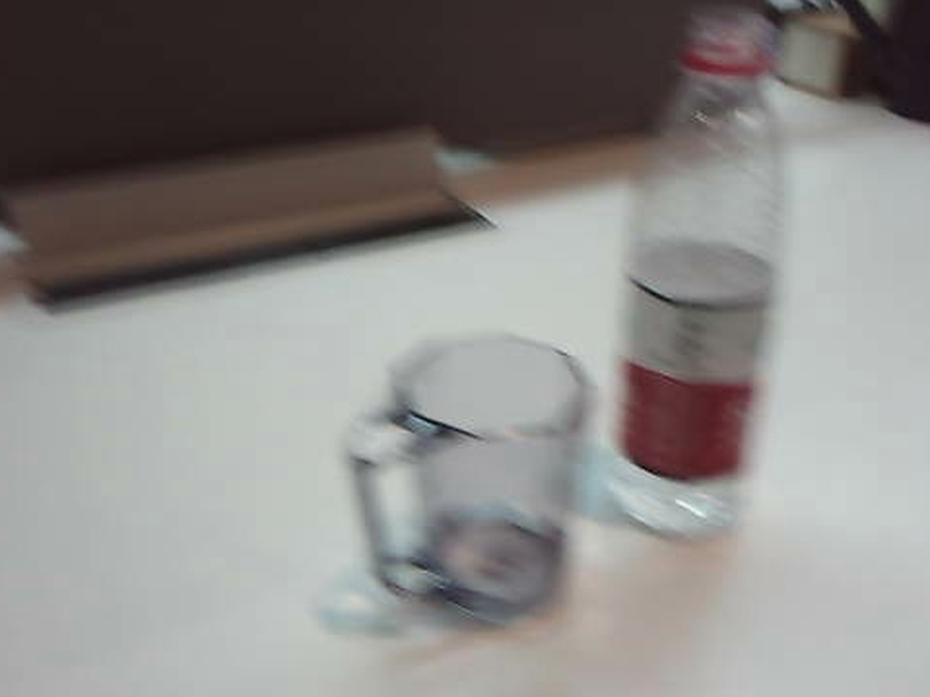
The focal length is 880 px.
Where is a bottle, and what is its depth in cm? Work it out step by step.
Pixel: (703, 230)
Opposite edges: (626, 263), (771, 277)
Span in the image = √((771 - 626)² + (277 - 263)²) = 146 px
Physical span ≈ 6.2 cm
Distance from the camera = focal length · physical span / span in the image = 880 · 6.2 / 146 = 37.4 cm
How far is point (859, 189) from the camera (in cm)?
85.6
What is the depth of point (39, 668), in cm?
37.7
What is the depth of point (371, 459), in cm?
34.1
